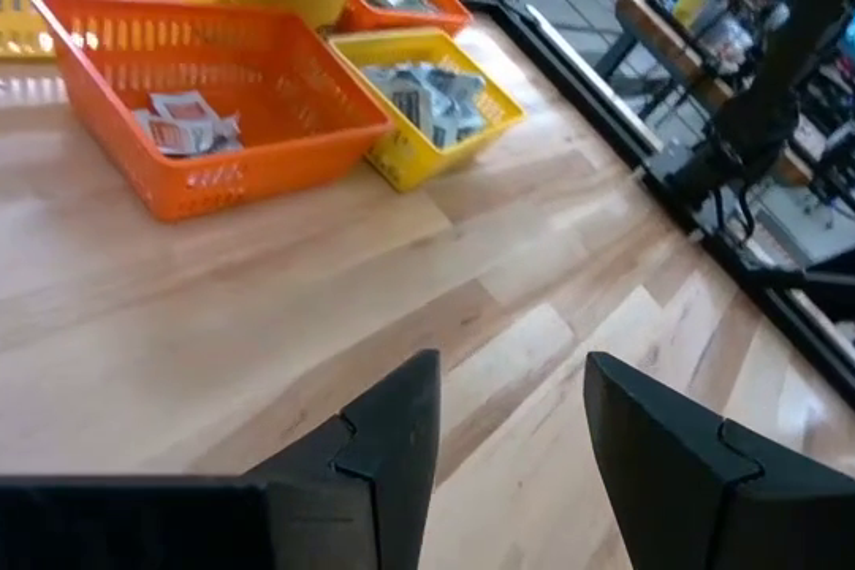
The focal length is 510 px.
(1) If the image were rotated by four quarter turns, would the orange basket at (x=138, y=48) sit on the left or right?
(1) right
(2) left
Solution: (2) left
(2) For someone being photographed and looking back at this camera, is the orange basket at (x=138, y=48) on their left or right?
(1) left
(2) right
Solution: (2) right
